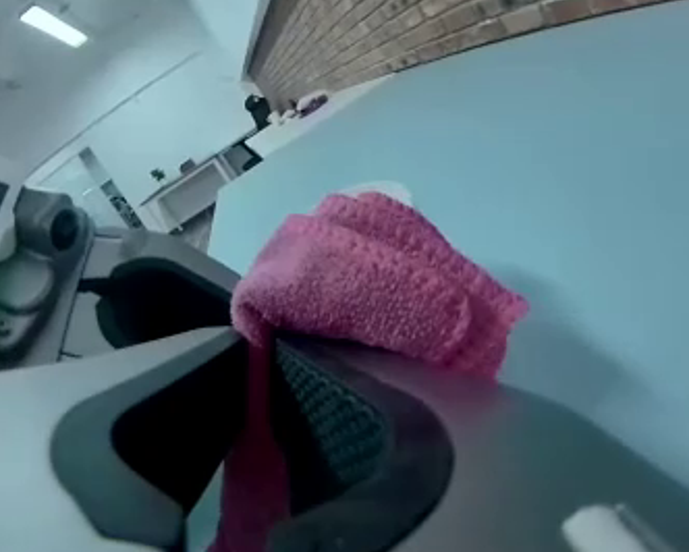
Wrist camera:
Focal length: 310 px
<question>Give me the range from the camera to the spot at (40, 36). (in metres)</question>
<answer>1.8</answer>
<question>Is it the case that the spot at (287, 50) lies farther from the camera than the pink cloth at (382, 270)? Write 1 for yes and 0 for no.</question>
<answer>1</answer>
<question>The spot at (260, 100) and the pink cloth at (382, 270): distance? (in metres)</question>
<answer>3.8</answer>
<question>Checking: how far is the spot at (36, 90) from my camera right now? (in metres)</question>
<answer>2.6</answer>
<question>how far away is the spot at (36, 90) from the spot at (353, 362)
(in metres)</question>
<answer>5.6</answer>
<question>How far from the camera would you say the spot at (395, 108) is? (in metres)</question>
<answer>0.6</answer>
